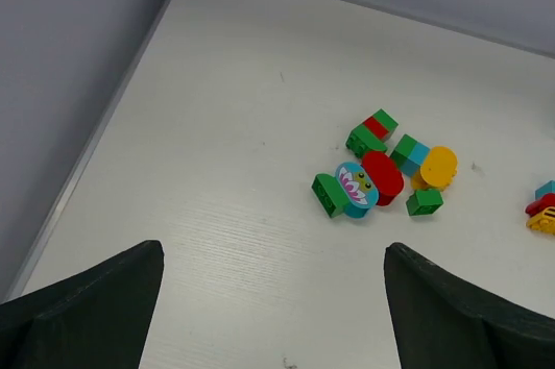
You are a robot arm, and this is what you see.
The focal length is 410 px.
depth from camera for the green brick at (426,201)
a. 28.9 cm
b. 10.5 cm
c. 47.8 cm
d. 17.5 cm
c. 47.8 cm
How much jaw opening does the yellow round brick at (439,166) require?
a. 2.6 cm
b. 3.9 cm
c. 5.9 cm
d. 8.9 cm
b. 3.9 cm
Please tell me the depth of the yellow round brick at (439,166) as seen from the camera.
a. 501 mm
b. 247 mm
a. 501 mm
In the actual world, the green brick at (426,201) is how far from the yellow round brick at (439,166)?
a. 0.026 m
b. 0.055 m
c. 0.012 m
b. 0.055 m
